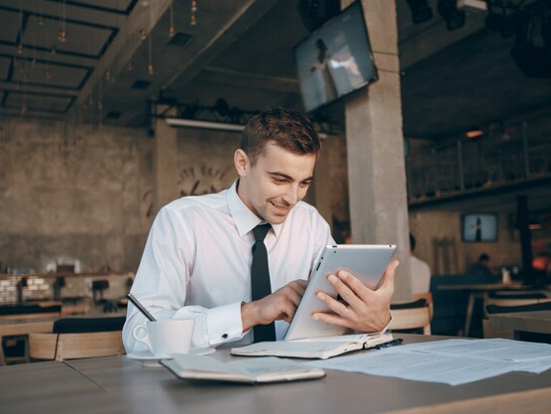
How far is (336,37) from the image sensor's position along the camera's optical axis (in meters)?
5.27

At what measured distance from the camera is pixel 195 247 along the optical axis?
1816 mm

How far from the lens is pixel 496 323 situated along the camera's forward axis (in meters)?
2.05

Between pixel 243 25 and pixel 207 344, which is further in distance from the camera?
pixel 243 25

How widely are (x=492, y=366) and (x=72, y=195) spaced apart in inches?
503

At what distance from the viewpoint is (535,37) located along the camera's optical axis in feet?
29.5

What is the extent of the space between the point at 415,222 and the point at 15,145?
400 inches

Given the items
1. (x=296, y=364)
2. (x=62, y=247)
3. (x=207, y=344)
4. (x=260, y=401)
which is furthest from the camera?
(x=62, y=247)

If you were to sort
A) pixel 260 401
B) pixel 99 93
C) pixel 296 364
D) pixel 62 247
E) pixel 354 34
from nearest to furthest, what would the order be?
pixel 260 401 < pixel 296 364 < pixel 354 34 < pixel 99 93 < pixel 62 247

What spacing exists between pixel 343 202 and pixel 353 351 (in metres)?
14.1

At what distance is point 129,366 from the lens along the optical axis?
46.3 inches

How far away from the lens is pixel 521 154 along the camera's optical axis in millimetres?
12868

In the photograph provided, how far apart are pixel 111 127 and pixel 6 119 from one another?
2135 mm

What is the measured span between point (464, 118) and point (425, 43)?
4.55 meters

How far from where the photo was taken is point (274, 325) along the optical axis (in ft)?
5.45

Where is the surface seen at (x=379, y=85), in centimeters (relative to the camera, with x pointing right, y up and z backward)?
(95, 110, -517)

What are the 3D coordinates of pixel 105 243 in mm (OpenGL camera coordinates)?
(-3835, -828, -12919)

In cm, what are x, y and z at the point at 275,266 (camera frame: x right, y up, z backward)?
(0, -20, -192)

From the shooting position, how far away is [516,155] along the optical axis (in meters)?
13.0

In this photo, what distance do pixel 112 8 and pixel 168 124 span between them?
3025 mm

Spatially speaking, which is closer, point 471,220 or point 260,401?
point 260,401

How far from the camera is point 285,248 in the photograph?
1946 millimetres

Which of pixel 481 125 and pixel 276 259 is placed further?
pixel 481 125
